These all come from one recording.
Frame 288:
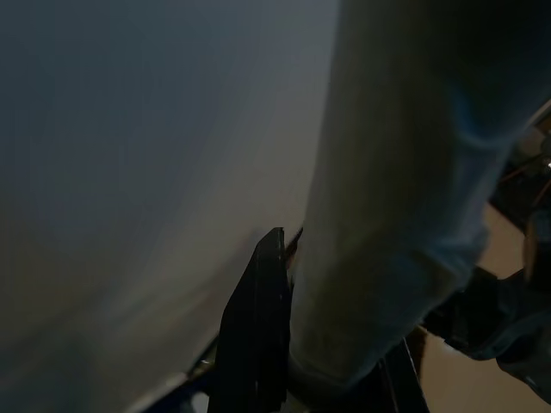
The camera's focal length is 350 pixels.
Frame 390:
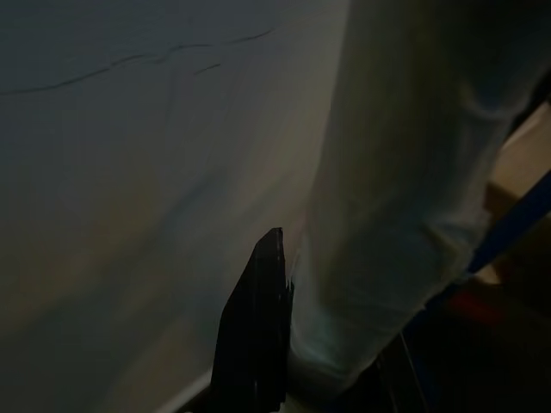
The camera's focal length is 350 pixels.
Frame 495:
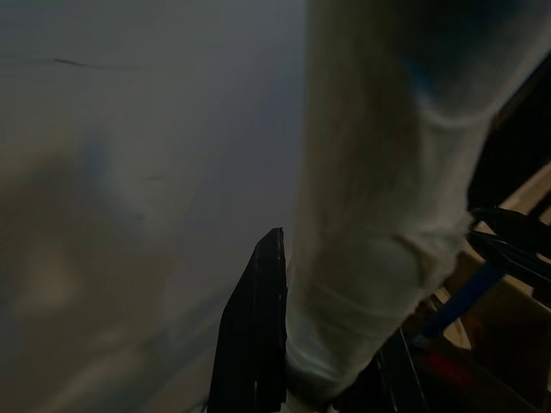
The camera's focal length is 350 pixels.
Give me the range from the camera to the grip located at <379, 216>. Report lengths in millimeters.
51 mm
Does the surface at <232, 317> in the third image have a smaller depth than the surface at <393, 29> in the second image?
No
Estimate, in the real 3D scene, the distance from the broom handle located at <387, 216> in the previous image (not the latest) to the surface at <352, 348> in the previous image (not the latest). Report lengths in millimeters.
24 mm
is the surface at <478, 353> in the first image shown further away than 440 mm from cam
No
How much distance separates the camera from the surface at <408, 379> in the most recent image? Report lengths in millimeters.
64 mm
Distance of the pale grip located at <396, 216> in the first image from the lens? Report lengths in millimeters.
45 mm
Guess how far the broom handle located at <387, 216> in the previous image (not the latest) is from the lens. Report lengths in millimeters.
54 mm
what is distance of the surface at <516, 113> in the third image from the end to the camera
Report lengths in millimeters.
40 mm
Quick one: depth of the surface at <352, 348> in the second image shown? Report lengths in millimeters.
61 mm
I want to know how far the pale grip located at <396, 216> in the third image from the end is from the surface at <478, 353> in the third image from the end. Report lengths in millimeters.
226 mm
